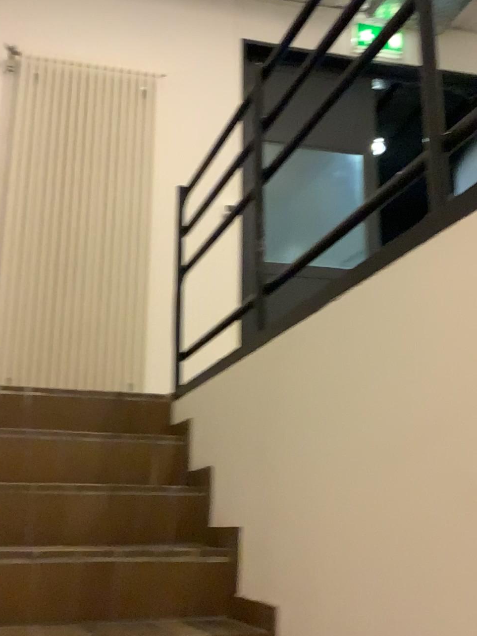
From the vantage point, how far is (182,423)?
9.55 feet

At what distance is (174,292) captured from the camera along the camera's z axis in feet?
10.6

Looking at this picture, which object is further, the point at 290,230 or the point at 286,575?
the point at 290,230

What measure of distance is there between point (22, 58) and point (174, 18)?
0.99m

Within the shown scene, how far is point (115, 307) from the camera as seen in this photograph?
4.27 m

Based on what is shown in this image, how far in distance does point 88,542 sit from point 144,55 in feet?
10.9

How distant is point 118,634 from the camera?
183 cm

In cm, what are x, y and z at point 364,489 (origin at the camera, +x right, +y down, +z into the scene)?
(24, 33, 153)

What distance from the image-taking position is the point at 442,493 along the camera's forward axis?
1.29 m

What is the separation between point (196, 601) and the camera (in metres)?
2.17

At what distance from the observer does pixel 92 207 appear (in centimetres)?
442

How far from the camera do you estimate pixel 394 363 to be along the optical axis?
1485mm

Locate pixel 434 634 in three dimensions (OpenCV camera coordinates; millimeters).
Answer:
(313, 506, 1255)

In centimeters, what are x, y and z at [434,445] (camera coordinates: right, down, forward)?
(33, 22, 133)

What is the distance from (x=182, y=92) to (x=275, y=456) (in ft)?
10.9

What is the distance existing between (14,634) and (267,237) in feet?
10.1

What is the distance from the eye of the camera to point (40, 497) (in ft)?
7.84

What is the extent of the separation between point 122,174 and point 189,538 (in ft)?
8.62

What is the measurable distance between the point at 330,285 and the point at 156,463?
115 cm
